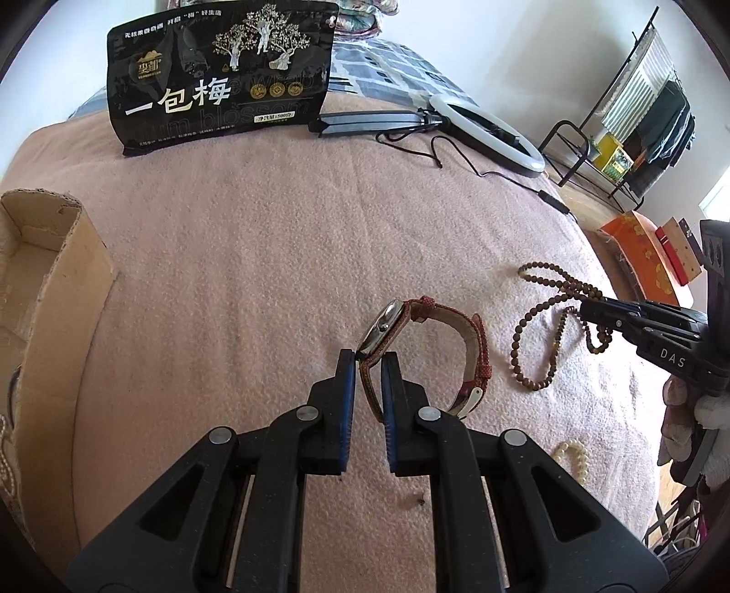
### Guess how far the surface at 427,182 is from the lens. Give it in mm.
282

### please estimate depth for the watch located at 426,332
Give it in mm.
185

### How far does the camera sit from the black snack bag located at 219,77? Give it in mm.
186

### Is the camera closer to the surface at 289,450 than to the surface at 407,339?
Yes

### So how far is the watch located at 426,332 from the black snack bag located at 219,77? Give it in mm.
296

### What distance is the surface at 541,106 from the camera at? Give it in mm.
1355

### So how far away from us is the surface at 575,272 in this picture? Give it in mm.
289

